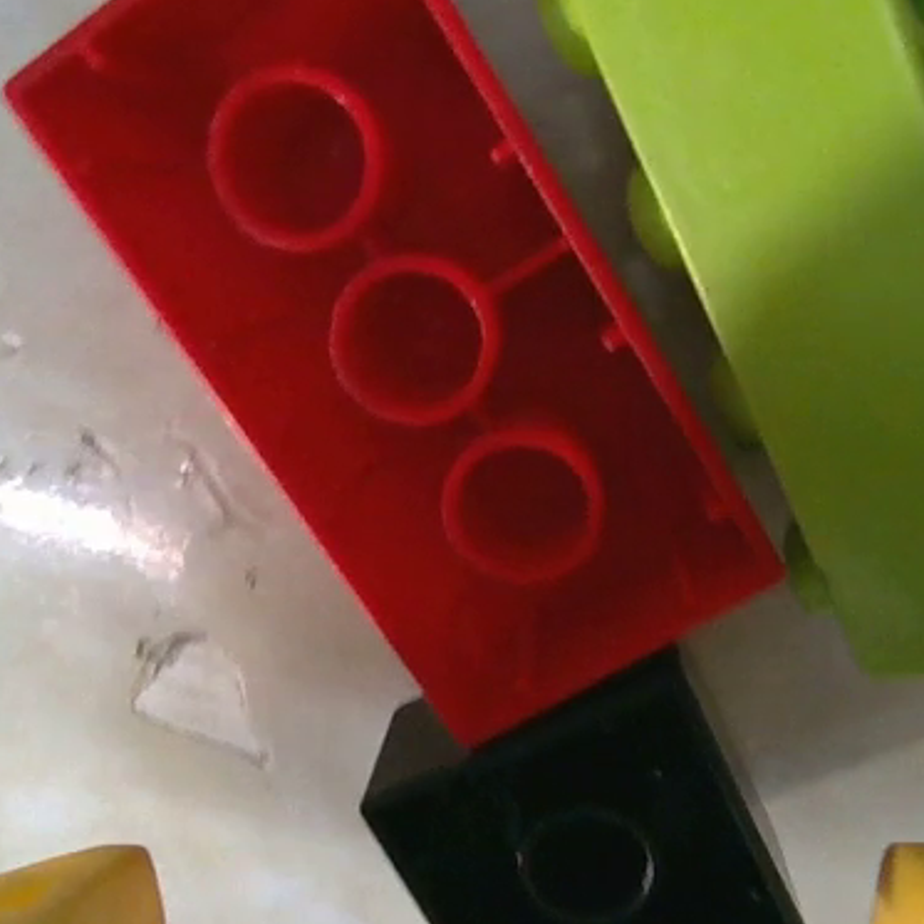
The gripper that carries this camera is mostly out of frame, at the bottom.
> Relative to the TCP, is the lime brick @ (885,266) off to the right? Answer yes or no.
yes
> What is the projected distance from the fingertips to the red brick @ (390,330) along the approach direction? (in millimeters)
roughly 10mm
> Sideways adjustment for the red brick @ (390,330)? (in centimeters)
1.1cm to the left
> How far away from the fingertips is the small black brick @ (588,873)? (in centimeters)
roughly 0.8cm
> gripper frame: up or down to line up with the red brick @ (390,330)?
up
